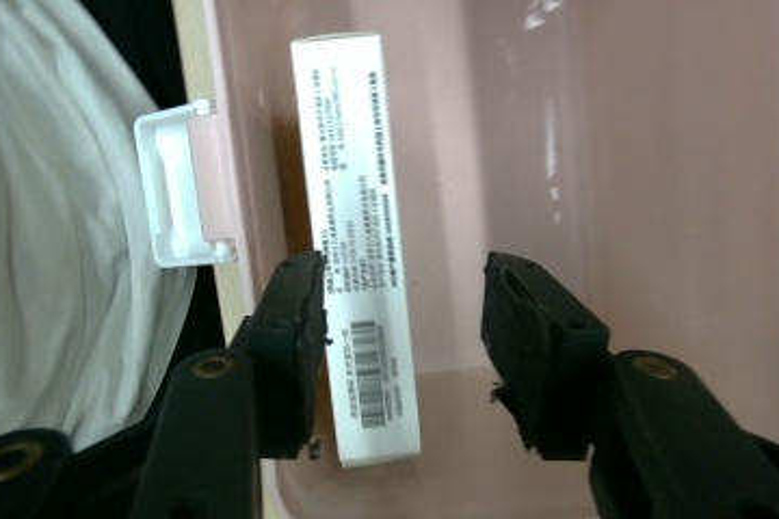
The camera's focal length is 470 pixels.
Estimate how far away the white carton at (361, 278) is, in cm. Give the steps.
True size: about 13.7 cm
Endpoints: (335, 36), (382, 461)
Size in the image = sqrt((382 - 335)^2 + (461 - 36)^2) = 428 px
Depth = focal length * true size / size in the image = 470 * 13.7 / 428 = 15.0 cm
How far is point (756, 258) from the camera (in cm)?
14.4
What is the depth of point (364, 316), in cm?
15.1
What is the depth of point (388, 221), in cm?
14.7
